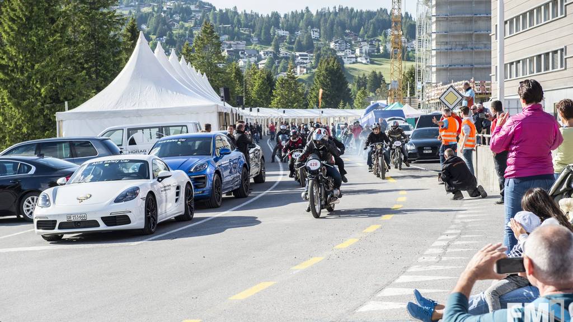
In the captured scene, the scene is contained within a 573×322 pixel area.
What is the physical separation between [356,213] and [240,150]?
23.9 feet

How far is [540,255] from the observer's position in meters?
3.29

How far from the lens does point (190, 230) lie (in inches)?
531

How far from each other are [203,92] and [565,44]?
2205 cm

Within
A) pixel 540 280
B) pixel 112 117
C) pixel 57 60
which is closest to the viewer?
pixel 540 280

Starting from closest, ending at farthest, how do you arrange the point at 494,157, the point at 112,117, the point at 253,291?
the point at 253,291 → the point at 494,157 → the point at 112,117

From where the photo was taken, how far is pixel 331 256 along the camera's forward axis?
10000 millimetres

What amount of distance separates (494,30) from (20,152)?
54.6 m

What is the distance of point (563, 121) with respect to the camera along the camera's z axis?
9352 millimetres

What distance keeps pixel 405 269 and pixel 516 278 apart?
12.9 ft

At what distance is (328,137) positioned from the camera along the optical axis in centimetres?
1592

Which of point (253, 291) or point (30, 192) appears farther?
point (30, 192)

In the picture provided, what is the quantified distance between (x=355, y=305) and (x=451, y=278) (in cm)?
154

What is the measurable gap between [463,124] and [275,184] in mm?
7617

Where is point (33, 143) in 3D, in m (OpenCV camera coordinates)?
(-6.02, -0.42, 19.84)

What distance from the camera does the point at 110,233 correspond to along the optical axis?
13938mm

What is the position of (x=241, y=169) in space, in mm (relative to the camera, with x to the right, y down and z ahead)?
(-1079, 208, 19938)

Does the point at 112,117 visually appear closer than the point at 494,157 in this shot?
No

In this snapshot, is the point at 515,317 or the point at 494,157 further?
the point at 494,157

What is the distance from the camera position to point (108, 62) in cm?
7062

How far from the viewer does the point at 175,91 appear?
120 ft

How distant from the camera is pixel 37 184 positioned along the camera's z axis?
16.8 metres

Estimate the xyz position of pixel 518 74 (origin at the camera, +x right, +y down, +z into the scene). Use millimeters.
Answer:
(16827, -6313, 60406)
